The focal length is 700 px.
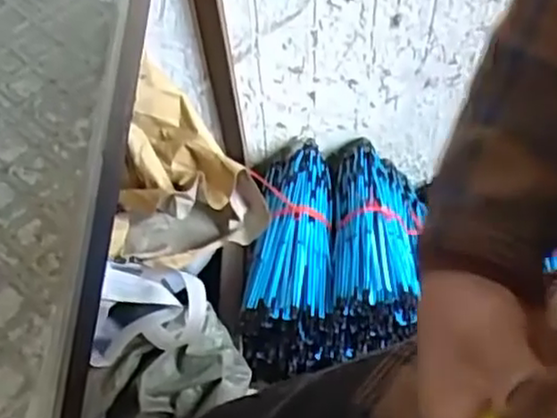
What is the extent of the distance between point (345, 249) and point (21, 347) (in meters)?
0.706

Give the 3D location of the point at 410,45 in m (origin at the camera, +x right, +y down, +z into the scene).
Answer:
(0.181, -0.223, 0.937)

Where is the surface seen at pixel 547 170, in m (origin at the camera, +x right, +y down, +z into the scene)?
(0.125, -0.018, 0.312)

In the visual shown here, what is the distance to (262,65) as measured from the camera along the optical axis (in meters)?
0.980

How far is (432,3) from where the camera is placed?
87.5 centimetres

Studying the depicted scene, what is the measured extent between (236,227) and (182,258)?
0.324ft

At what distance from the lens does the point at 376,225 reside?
0.981 metres

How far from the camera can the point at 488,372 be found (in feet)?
0.858

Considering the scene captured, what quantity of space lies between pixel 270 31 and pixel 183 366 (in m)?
0.450

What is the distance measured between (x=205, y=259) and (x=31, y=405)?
661 millimetres

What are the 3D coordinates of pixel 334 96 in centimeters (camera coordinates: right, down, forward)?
(8.5, -16.6, 102.5)

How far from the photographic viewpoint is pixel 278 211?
1006 mm

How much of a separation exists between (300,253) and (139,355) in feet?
0.820

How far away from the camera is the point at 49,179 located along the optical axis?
33.9 centimetres

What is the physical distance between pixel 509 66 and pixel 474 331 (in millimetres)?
133

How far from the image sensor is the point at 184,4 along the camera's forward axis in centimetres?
88.6

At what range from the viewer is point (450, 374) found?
0.884ft

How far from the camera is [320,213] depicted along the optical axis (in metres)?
1.013
